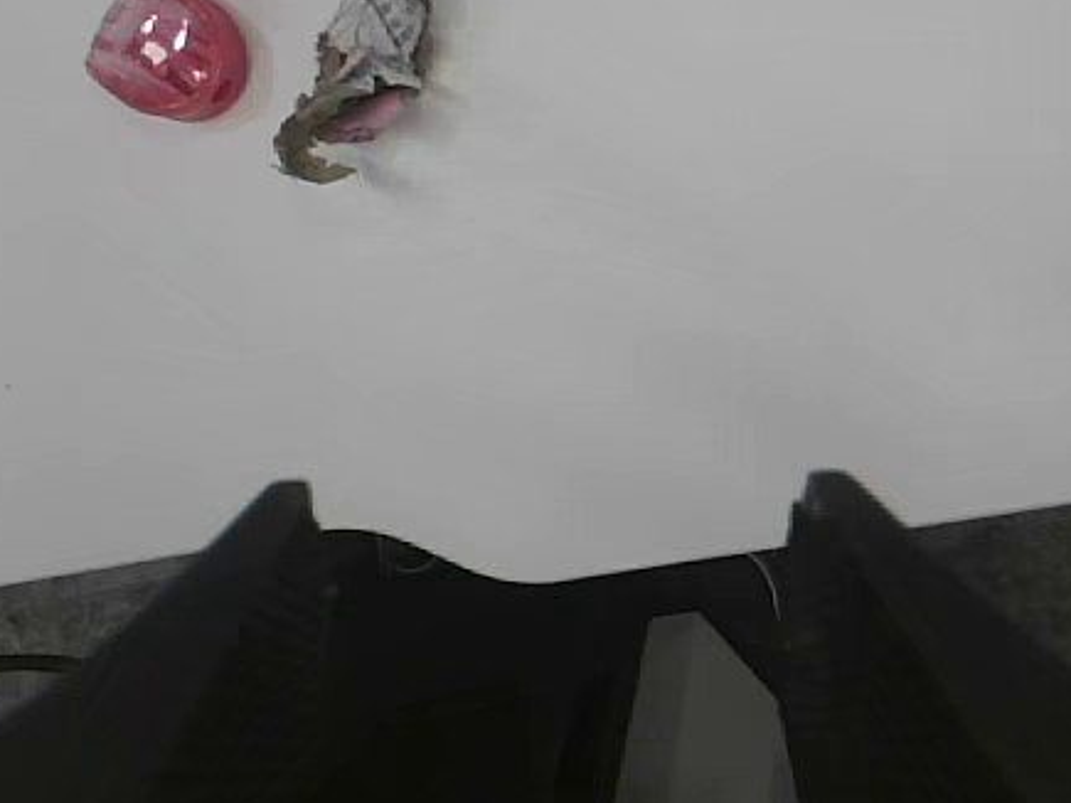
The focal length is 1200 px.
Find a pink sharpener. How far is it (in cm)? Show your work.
Location: (168, 52)
Endpoints: (109, 10), (238, 96)
Apparent span = √((238 − 109)² + (96 − 10)²) = 155 px
Physical span ≈ 4.2 cm
Distance = focal length × physical span ÷ apparent span = 1200 × 4.2 ÷ 155 = 32.5 cm
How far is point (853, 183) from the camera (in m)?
0.322
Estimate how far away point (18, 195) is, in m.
0.362
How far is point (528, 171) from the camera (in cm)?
33.6
